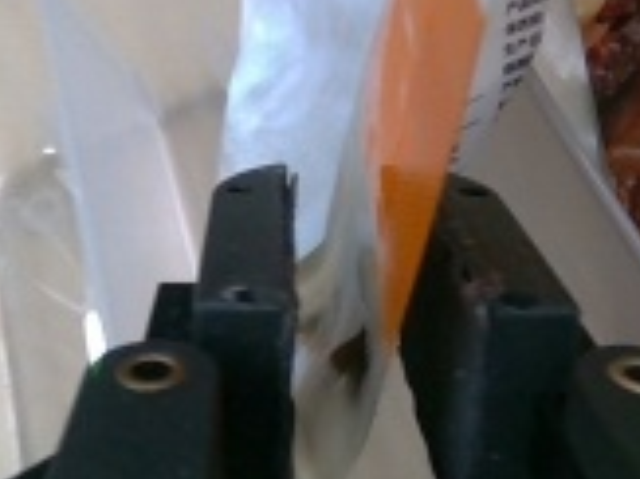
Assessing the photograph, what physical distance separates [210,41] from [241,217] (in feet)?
0.472

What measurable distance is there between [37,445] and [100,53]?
9.7 centimetres

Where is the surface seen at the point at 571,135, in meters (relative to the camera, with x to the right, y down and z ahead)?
(0.060, -0.025, 0.207)

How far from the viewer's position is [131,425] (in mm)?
63

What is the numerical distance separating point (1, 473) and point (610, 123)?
164 millimetres

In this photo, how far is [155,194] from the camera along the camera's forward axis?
221 millimetres

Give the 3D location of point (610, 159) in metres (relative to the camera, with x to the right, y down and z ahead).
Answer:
(0.067, -0.019, 0.202)

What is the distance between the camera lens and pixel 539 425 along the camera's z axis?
0.076 m

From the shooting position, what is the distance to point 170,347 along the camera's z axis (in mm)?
73

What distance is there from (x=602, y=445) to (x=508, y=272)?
0.020 metres

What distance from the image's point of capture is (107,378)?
6.8 cm

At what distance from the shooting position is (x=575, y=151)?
20.5 centimetres

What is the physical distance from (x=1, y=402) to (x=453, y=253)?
0.159 metres

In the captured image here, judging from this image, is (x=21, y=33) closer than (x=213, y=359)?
No

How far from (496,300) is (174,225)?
156mm

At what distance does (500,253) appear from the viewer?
8.4cm

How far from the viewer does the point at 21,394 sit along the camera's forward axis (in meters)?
0.212

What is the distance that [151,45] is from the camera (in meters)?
0.217

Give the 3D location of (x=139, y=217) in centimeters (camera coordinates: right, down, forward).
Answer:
(-4.4, -0.5, 20.7)
